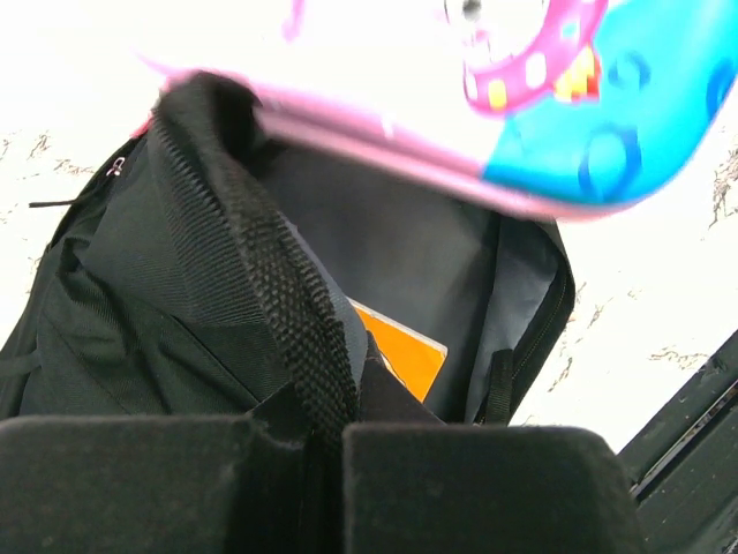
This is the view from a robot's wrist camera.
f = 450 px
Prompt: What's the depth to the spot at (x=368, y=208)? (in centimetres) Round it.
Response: 30 cm

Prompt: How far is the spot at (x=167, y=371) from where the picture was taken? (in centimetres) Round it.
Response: 26 cm

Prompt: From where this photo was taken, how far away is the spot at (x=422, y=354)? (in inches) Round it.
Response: 9 in

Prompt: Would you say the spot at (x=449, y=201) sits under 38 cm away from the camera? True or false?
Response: true

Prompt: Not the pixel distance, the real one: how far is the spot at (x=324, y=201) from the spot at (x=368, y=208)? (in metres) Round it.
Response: 0.03 m

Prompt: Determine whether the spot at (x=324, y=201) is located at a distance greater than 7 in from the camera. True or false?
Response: true

